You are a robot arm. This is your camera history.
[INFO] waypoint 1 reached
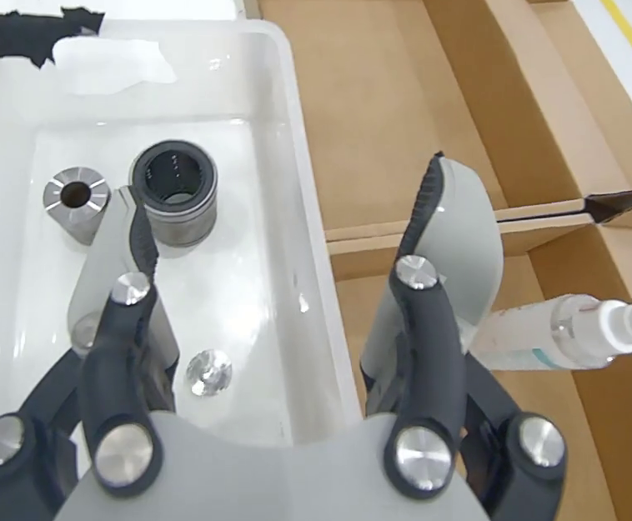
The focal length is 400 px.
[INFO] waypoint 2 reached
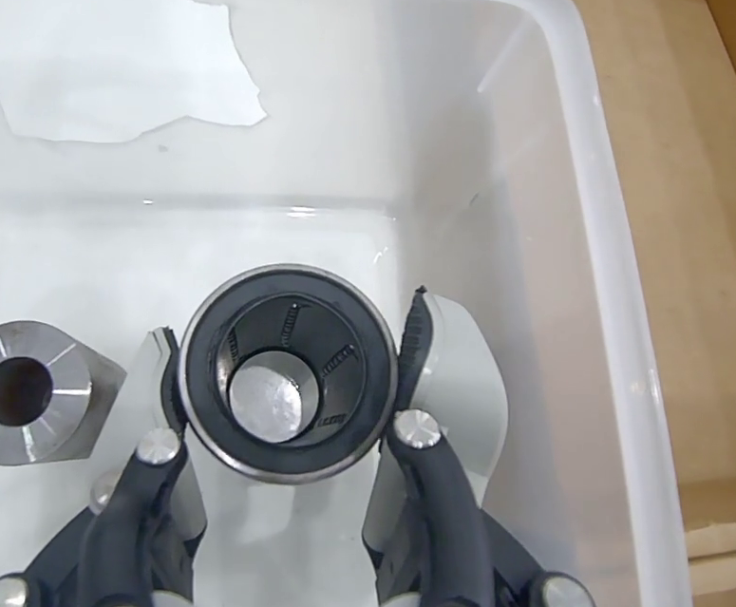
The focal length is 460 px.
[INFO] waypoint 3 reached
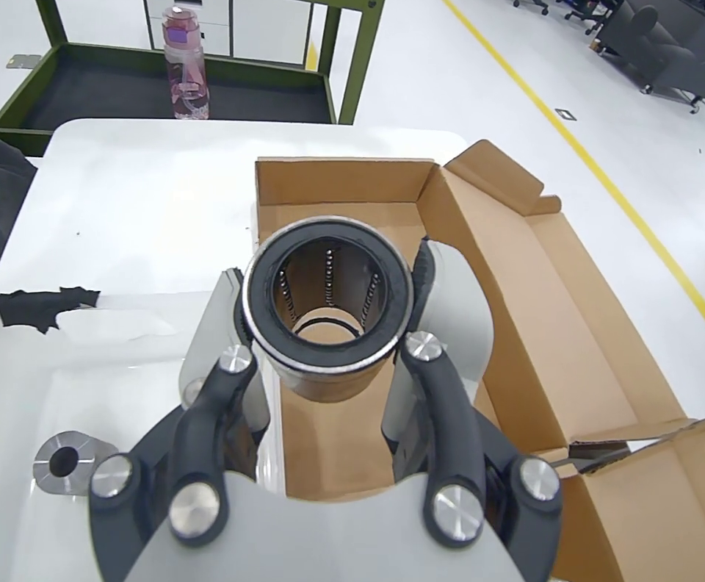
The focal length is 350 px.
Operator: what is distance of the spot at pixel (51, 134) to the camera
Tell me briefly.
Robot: It's 58.7 cm away.
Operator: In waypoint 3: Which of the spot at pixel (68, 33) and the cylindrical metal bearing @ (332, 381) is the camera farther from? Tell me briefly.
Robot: The spot at pixel (68, 33) is farther.
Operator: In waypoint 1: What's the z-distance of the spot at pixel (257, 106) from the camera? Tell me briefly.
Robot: Close to 30.7 cm.
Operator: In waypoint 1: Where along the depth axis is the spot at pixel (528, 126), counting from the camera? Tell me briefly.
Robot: 32.3 cm or so.
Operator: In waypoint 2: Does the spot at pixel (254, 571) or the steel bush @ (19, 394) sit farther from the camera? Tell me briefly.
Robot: The spot at pixel (254, 571), by depth.
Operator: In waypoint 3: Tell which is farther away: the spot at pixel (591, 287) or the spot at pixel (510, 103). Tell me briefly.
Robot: The spot at pixel (510, 103), I'd say.
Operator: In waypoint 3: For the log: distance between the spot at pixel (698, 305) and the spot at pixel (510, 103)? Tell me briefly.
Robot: Approximately 141.0 cm.
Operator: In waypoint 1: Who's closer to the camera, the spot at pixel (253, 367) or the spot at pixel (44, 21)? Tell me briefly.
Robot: Looks like the spot at pixel (44, 21).
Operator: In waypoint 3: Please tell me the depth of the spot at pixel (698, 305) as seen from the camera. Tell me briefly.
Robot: Somewhere near 142.7 cm.
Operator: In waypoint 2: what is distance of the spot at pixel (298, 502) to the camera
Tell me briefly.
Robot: Its depth is about 16.0 cm.
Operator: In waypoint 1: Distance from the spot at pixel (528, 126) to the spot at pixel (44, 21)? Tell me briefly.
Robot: Looks like 36.0 cm.
